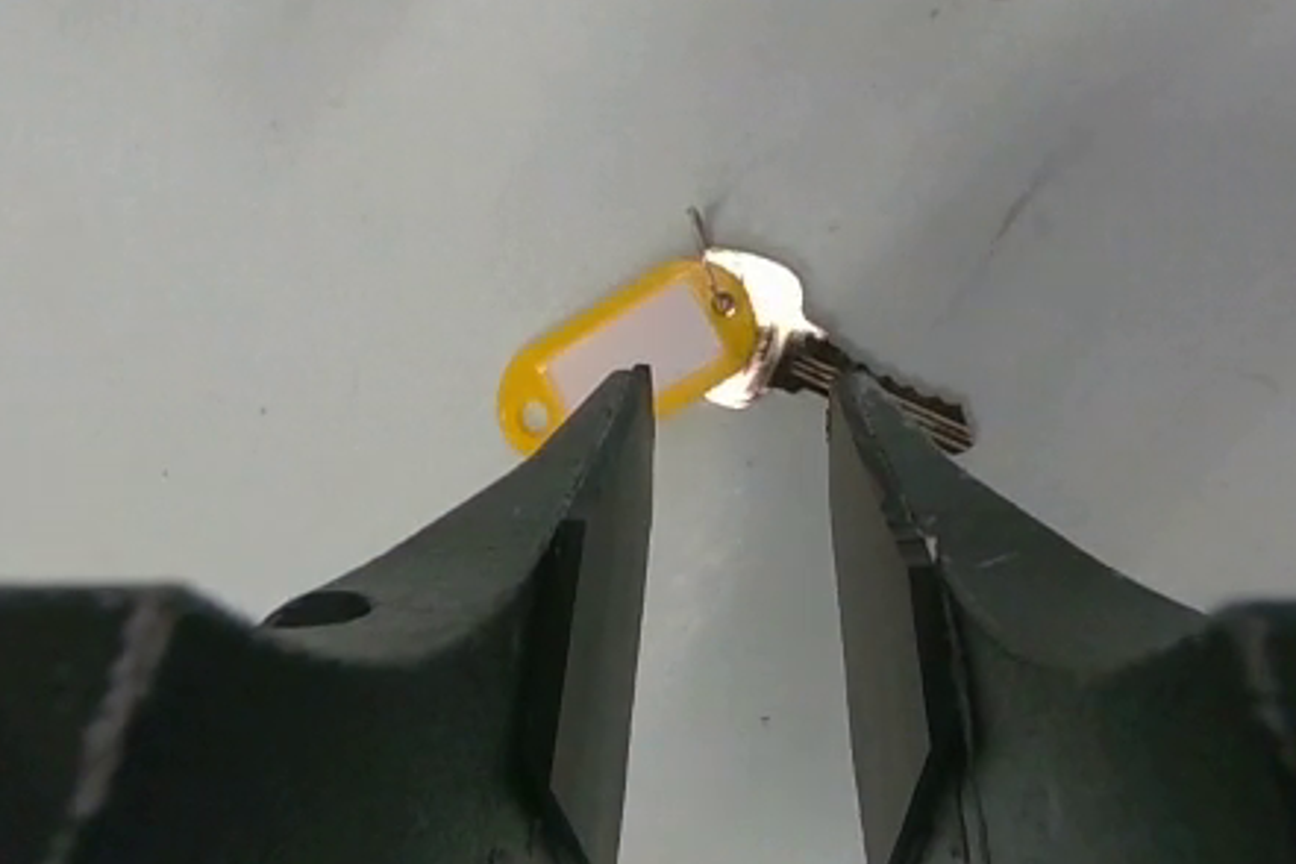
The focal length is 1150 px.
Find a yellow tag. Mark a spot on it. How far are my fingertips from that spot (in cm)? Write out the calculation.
Where the fingertips would meet: at (738, 399), depth ≈ 14.9 cm
Yellow tag: at (680, 321), depth ≈ 19.3 cm
Forward = object depth − fingertip depth = 19.3 − 14.9 = 4.4 cm
Right of the fingertips ≈ -1.0 cm
Down from the fingertips ≈ -0.8 cm
Straight-line distance = √(forward² + right² + down²) = √(4.4² + (-1.0)² + (-0.8)²) = 4.6 cm
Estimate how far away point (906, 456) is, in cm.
11.2
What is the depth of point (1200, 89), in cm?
17.9
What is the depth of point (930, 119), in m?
0.187
